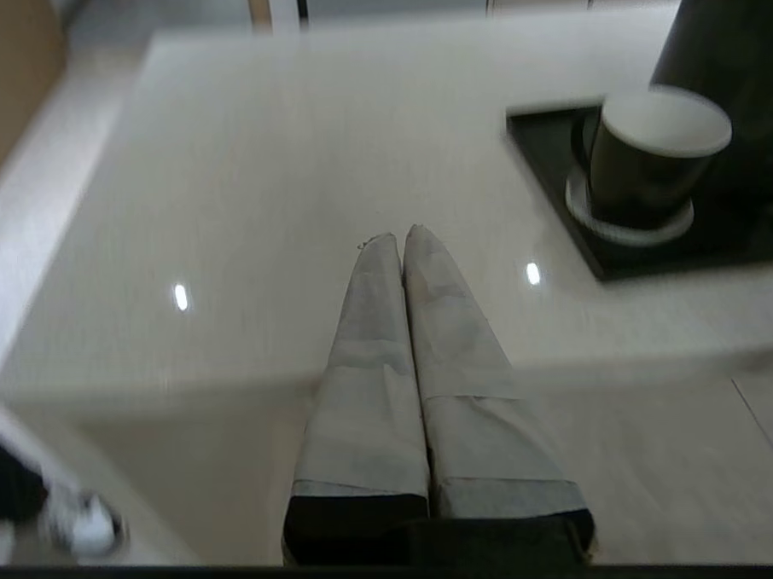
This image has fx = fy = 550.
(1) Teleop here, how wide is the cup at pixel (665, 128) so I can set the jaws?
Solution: 84 mm
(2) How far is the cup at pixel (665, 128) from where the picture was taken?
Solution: 406 mm
